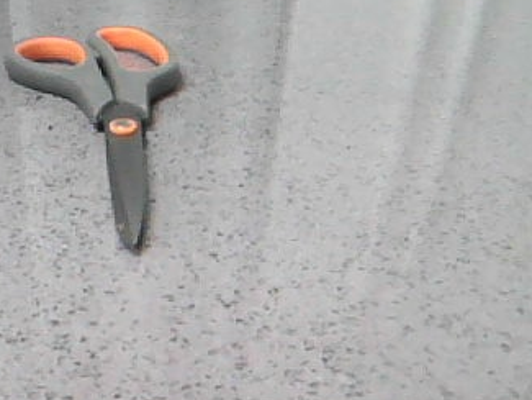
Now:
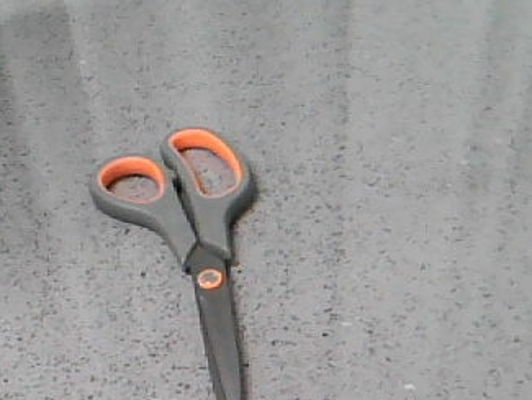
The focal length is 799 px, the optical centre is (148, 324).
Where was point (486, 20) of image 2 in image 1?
[421, 2]
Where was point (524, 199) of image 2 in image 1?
[453, 111]
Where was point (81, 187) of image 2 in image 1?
out of view
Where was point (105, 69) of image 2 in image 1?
out of view
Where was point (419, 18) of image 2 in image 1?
out of view
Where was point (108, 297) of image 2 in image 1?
[8, 141]
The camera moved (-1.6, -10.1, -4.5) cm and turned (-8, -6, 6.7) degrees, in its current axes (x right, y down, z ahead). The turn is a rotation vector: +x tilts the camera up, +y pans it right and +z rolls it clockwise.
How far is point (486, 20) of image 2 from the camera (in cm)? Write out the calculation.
Same point in image 1: (421, 2)
Lens distortion: small
Without the rotation = (421, 2) rotated by (8, 6, -6.7) degrees = (491, -193)
Parallax in y = -193 - 20 = -213 px
Pixels from centre = -193 - 324 = -517 px
Depth = (focal length * move down - pixels from centre * move ahead) / parallax = (799 * (-10.1) - (-517) * (-4.5)) / (-213) = (-8069.9 - 2326.5) / (-213) = -10396.4 / (-213) = 48.8 cm
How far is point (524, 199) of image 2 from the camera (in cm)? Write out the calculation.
Same point in image 1: (453, 111)
Lens distortion: small
Without the rotation = (453, 111) rotated by (8, 6, -6.7) degrees = (536, -71)
Parallax in y = -71 - 199 = -270 px
Pixels from centre = -71 - 324 = -395 px
Depth = (focal length * move down - pixels from centre * move ahead) / parallax = (799 * (-10.1) - (-395) * (-4.5)) / (-270) = (-8069.9 - 1777.5) / (-270) = -9847.4 / (-270) = 36.5 cm
